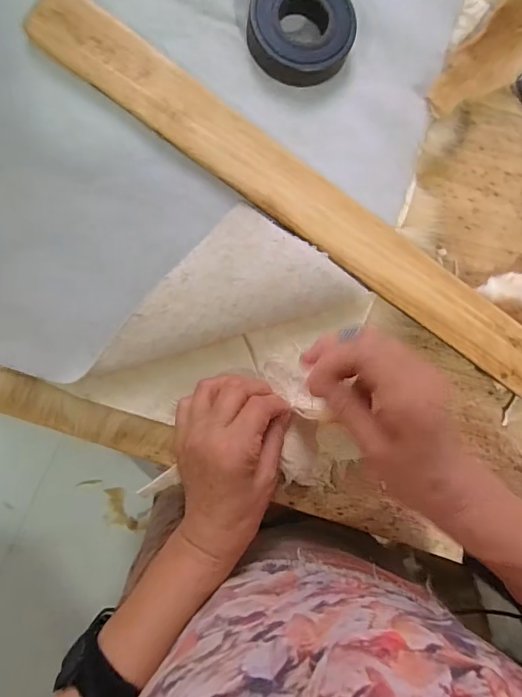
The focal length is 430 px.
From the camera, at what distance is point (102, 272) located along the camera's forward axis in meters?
0.333

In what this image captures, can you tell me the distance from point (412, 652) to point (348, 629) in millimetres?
33

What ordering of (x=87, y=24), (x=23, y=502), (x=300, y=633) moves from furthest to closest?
(x=23, y=502)
(x=87, y=24)
(x=300, y=633)

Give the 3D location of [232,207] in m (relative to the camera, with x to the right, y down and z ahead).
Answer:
(-0.023, -0.113, 0.341)

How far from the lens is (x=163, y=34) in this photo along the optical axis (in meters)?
0.338

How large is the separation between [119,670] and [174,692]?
6.3 centimetres

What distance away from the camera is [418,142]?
357 mm

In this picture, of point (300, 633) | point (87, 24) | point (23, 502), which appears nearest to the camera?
point (300, 633)

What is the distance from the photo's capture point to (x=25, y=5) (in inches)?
12.76

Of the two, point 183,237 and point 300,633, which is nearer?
point 300,633

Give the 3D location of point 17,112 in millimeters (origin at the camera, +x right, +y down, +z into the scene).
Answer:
(-186, -181, 324)

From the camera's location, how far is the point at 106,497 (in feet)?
3.855

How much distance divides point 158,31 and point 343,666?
1.454 feet

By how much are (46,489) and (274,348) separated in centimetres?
104.8

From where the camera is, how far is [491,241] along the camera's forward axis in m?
0.387

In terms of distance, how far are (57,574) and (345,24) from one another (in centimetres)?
131.4

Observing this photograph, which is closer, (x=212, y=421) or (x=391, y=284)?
(x=212, y=421)

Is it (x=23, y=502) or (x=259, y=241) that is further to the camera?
(x=23, y=502)

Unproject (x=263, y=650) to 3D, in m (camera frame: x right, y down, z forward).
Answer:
(0.002, 0.164, 0.244)

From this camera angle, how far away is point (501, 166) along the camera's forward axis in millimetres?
385

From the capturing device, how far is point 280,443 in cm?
33.2

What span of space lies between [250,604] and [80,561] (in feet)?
3.480

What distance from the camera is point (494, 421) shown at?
1.262ft
